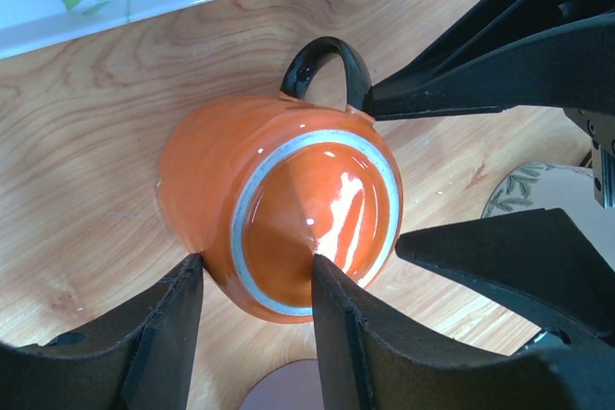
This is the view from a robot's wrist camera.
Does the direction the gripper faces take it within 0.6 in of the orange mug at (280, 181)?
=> No
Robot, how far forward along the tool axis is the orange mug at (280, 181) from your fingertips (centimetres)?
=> 1.0 cm
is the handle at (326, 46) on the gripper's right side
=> Yes
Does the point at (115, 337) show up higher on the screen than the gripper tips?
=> No
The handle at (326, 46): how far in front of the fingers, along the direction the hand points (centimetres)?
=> 10.6 cm
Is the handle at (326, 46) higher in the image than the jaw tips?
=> Yes
